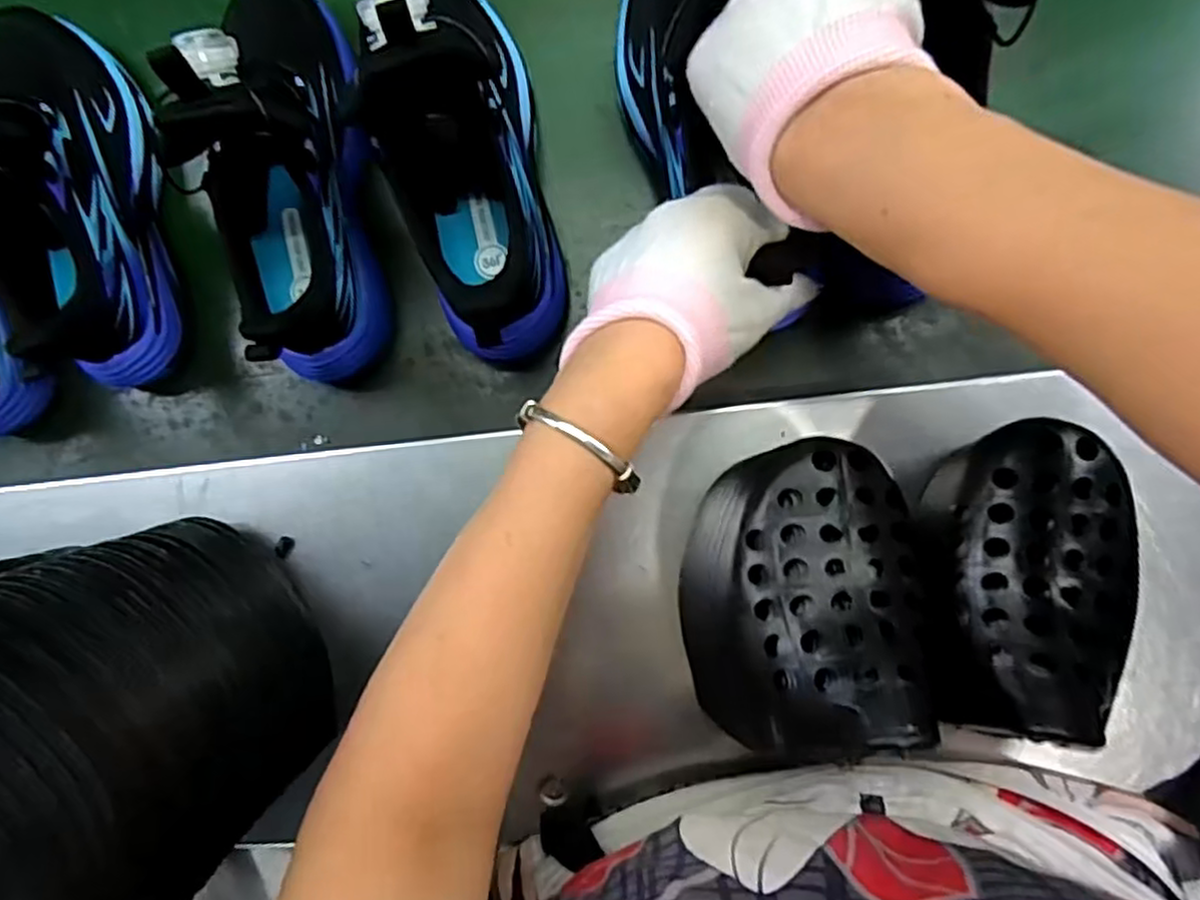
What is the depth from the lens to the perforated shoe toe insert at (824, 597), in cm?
28.9
